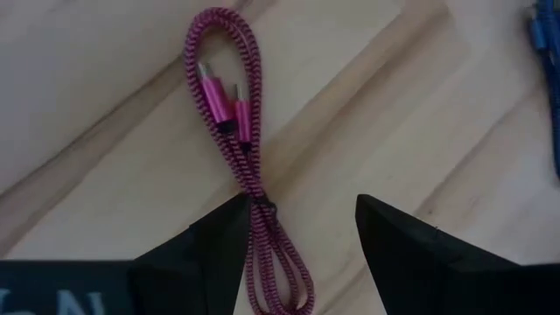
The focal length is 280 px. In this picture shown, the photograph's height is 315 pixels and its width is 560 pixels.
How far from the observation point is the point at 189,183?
12.6cm

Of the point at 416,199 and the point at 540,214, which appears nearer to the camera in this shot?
the point at 416,199

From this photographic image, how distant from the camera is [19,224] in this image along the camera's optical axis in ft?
0.360

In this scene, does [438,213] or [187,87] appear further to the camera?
[438,213]

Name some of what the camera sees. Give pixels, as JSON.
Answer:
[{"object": "magenta cable", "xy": [234, 131]}]

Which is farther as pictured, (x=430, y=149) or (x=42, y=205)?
(x=430, y=149)

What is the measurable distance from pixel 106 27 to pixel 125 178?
59 mm

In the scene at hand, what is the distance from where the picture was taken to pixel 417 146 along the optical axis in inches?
6.24

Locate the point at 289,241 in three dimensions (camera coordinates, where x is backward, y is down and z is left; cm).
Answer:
(-14.2, 4.1, -0.4)

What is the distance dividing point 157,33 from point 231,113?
0.042 metres

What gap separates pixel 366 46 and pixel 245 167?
0.274 ft

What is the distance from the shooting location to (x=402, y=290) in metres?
0.075

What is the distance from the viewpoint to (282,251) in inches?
5.58

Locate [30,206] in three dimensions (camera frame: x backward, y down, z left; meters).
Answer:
(-0.110, 0.018, 0.098)

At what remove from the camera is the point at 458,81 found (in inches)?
6.24

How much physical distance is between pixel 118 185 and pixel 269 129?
69 mm

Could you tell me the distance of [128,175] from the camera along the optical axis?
11.8 centimetres

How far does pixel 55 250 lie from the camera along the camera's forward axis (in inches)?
4.53
